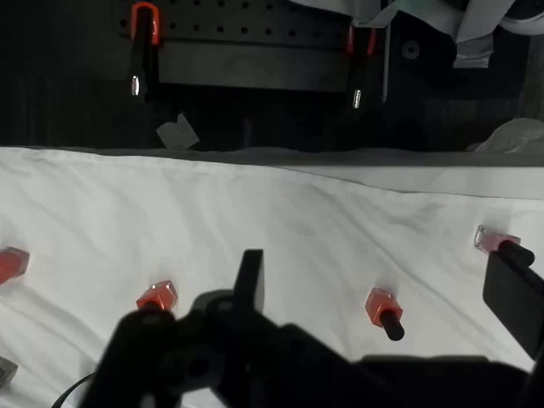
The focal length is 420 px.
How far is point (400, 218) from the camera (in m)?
0.47
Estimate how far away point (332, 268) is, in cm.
47.7
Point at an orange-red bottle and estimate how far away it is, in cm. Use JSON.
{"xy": [384, 306], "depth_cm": 45.6}
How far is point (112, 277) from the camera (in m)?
0.47
